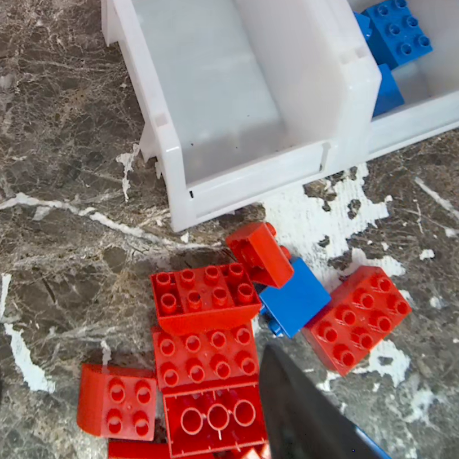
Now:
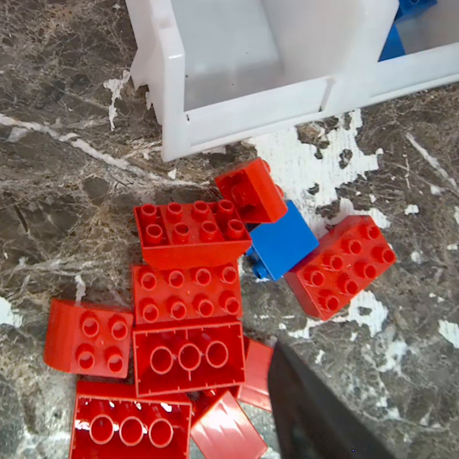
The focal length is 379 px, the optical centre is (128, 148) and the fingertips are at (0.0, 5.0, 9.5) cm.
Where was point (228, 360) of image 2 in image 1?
[255, 418]
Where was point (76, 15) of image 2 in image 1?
[87, 98]
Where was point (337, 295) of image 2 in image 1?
[352, 349]
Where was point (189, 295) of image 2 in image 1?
[206, 357]
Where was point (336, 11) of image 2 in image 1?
[323, 82]
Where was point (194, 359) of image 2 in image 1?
[223, 418]
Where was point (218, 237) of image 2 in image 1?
[229, 302]
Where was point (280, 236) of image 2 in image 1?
[289, 296]
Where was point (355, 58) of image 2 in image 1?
[346, 125]
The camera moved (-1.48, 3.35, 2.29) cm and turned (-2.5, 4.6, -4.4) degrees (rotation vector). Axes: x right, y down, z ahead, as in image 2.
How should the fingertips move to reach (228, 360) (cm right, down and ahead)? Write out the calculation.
Same point in image 1: (255, 418)
Lens distortion: small, but non-square pixels can throw off triangulation
Depth: about 21.6 cm
Right of the camera: about 5.7 cm
Down from the camera: about 11.3 cm
From the fingertips = (right, down, depth) - fingertips = (5.7, 11.3, 21.6) - (0.0, 5.0, 9.5) = (5.7, 6.3, 12.1) cm
Between the fingers? no
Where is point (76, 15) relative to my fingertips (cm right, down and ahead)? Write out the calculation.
Same point in image 1: (87, 98)
Lens distortion: small, but non-square pixels can throw off triangulation
Depth: about 25.8 cm
Right of the camera: about -3.5 cm
Down from the camera: about -8.5 cm
From the fingertips = (right, down, depth) - fingertips = (-3.5, -8.5, 25.8) - (0.0, 5.0, 9.5) = (-3.5, -13.5, 16.3) cm
Between the fingers? no
